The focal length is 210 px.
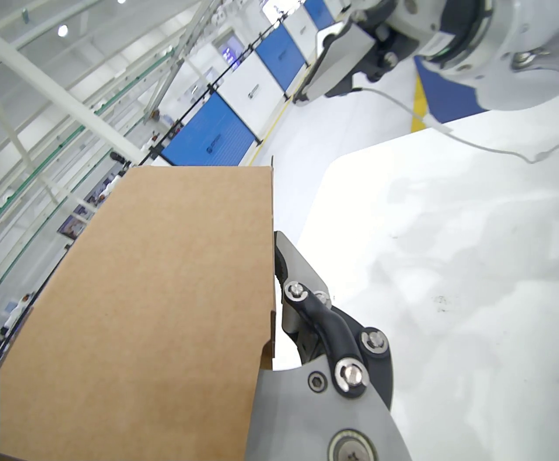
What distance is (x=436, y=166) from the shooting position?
39.9 centimetres

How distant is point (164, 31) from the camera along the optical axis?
4.362 metres

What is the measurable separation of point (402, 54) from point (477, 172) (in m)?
0.338

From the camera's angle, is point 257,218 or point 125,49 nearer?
point 257,218

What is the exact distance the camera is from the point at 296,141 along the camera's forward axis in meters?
2.679

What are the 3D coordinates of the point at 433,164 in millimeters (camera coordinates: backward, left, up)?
(-407, -325, 146)

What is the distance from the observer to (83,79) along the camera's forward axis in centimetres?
359.5

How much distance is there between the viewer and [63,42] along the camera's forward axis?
3020mm

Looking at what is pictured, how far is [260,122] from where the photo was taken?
3.746m

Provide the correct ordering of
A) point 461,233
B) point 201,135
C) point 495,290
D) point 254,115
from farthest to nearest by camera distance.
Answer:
point 254,115, point 201,135, point 461,233, point 495,290

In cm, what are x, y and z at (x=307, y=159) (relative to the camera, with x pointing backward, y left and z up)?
(-223.2, -37.7, 82.0)

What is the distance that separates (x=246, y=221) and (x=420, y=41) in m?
0.173

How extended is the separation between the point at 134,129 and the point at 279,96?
353.0cm

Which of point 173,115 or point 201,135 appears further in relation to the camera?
point 173,115

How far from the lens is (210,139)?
9.966 feet

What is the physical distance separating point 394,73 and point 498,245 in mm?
2679

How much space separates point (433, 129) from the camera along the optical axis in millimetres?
451
